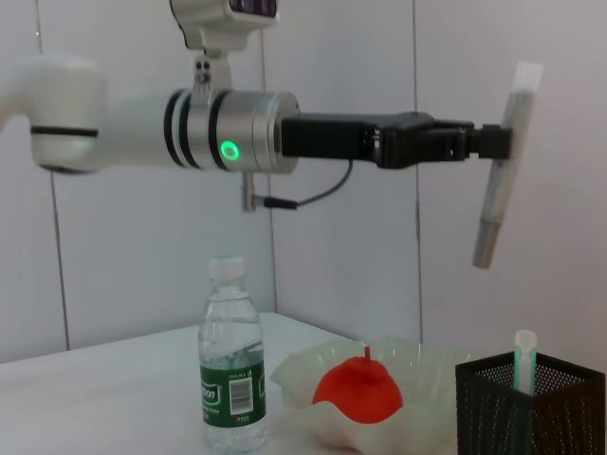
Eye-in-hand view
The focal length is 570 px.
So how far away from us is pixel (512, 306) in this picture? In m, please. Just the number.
0.62
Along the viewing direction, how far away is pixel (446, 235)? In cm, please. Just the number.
70
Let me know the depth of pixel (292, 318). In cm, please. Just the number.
105
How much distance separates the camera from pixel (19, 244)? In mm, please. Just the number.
864
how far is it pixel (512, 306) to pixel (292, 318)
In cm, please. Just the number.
50
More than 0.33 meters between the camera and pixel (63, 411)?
yes
